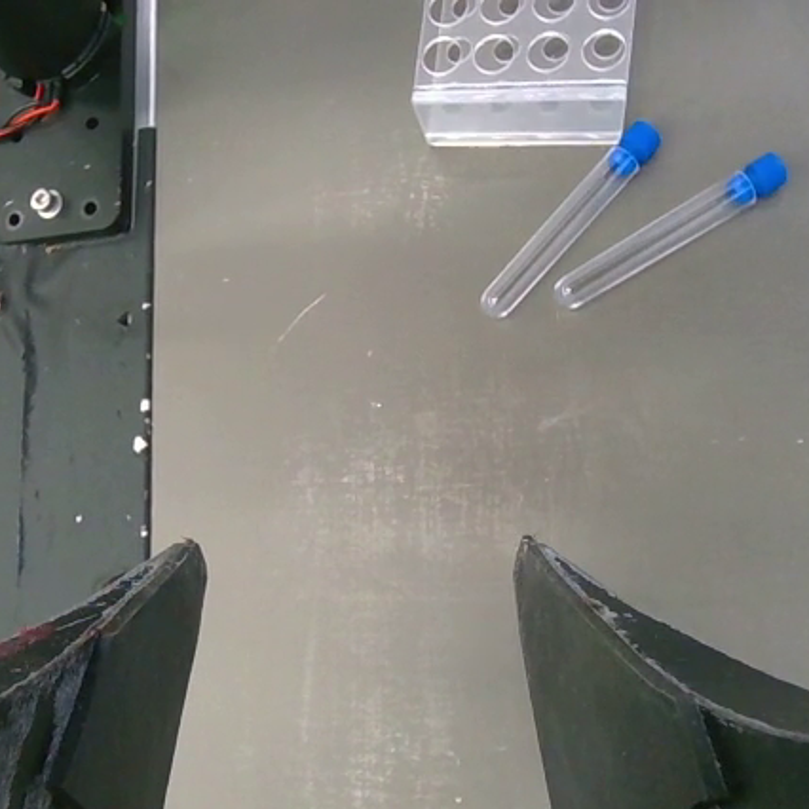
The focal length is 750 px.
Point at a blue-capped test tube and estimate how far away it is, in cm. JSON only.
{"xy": [637, 147], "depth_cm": 27.0}
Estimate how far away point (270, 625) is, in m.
0.302
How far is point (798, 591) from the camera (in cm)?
25.4
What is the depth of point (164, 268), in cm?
32.8
